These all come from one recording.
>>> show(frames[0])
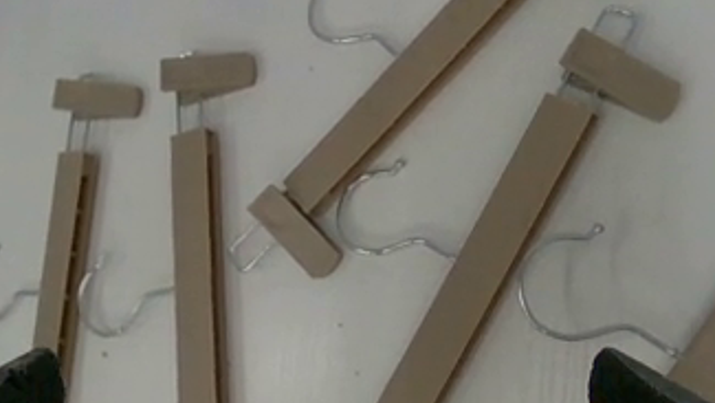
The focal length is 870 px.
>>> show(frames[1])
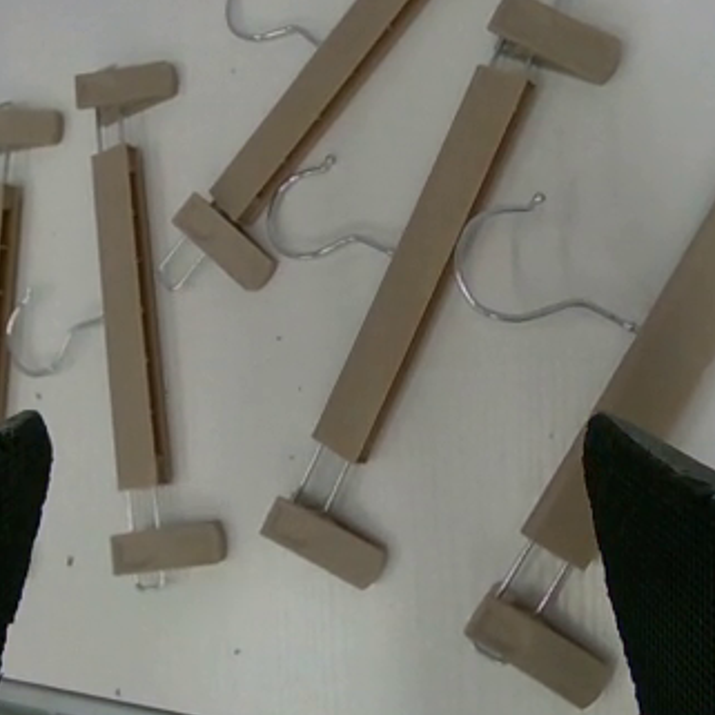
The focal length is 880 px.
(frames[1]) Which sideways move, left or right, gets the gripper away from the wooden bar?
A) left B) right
A
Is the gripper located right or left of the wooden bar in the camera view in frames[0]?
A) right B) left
B
